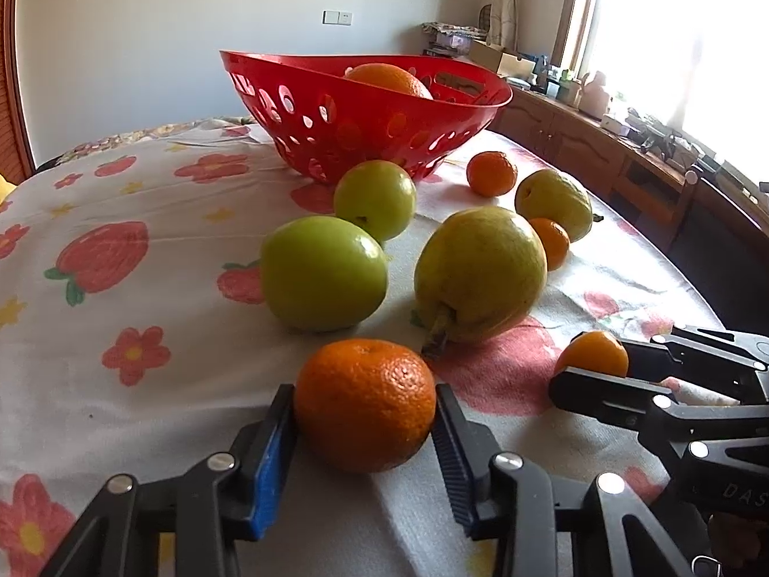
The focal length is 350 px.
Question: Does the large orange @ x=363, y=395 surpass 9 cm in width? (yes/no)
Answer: No.

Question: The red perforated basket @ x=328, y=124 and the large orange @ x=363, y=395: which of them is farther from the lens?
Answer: The red perforated basket.

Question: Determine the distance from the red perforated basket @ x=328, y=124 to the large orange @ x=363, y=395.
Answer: Approx. 16.6 cm.

